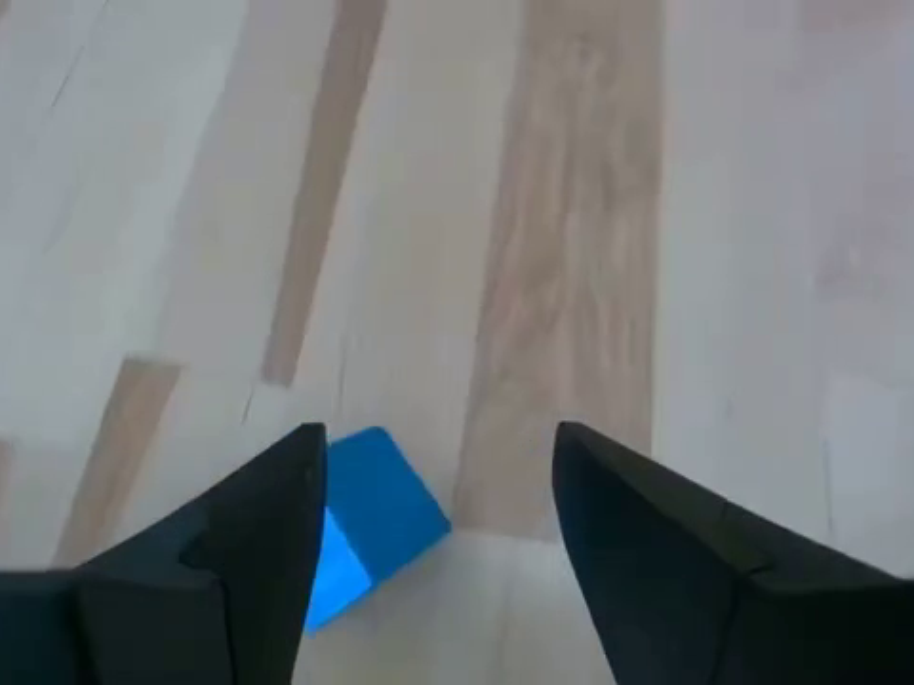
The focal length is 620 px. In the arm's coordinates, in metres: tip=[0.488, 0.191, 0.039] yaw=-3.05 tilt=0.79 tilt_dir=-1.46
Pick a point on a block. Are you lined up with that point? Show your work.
Block: at (374, 518)
Where the gripper would land if lowered straight down: (433, 491)
Gap right in the picture: about -0.014 m
Gap up in the picture: about -0.008 m
Picture right, in the arm's axes = (cos(yaw), sin(yaw)) = (cos(-3.05), sin(-3.05)) = (-0.996, -0.091)
Picture up, in the arm's axes = (-sin(yaw), cos(yaw)) = (0.091, -0.996)
Move = gap right * picture right + gap up * picture up = -0.014 * (-0.996, -0.091) + (-0.008) * (0.091, -0.996) = (0.013, 0.009) m
Target = tip + move = (0.488, 0.191) + (0.013, 0.009) = (0.501, 0.200) m
Distance to move = sqrt(0.013^2 + 0.009^2) = 0.016 m
Lined up (within 0.02 m)? 0.016 < 0.02, so yes
